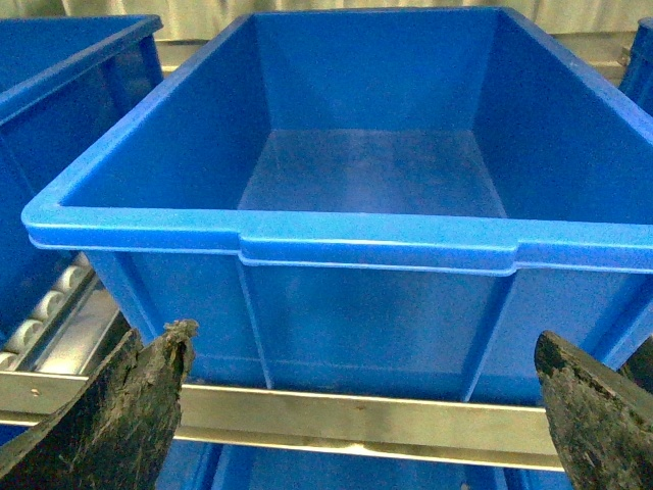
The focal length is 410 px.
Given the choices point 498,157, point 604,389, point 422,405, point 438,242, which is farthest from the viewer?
point 498,157

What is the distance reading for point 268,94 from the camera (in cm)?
61.8

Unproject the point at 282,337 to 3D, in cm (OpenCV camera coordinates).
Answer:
(-2.6, 5.2, 24.3)

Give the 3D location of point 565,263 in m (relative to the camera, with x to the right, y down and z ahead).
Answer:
(0.102, 0.006, 0.172)

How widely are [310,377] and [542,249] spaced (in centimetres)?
16.8

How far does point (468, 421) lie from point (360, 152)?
1.357 ft

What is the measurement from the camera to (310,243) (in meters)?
0.17

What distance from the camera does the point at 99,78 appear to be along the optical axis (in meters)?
0.46

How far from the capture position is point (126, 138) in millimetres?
257

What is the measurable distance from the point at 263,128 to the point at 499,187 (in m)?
0.35

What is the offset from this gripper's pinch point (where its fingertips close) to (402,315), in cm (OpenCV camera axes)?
(3.3, 1.3, 11.9)

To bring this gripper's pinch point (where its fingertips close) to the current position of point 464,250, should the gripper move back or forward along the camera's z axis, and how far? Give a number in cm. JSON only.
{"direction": "forward", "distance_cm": 6.6}

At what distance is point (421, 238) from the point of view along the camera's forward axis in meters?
0.17

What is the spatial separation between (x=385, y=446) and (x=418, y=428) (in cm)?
3.8

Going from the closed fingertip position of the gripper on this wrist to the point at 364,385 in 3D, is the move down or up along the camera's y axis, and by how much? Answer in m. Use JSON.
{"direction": "down", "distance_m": 0.069}

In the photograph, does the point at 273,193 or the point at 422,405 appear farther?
the point at 273,193

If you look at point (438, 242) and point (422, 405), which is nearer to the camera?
point (438, 242)

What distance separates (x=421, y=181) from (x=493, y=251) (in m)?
0.38

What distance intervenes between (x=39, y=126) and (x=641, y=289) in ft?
1.54

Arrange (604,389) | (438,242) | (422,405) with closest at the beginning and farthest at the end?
(604,389), (438,242), (422,405)

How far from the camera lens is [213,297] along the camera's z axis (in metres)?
0.23

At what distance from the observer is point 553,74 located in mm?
365

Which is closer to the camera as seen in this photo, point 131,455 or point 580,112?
point 131,455

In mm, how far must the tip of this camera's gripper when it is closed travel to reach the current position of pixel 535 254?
107

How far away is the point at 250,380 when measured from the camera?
283 millimetres

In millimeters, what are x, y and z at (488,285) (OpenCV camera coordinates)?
(78, 17, 197)

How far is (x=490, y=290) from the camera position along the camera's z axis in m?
0.20
